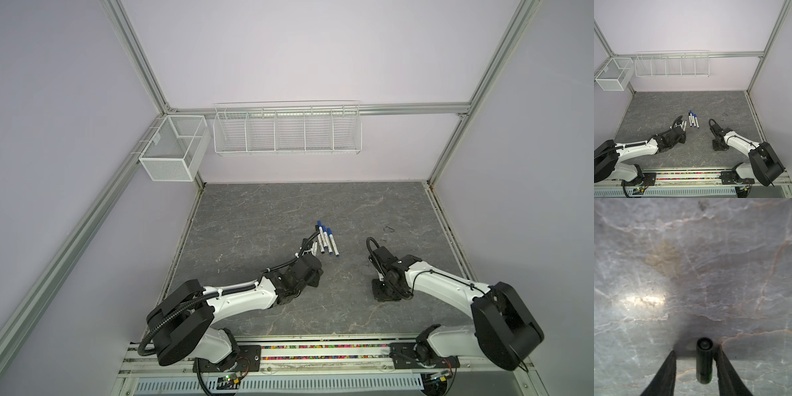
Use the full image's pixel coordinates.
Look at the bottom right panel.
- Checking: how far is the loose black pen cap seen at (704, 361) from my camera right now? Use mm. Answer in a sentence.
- In camera coordinates, the loose black pen cap seen at (704, 361) has a depth of 90 millimeters.
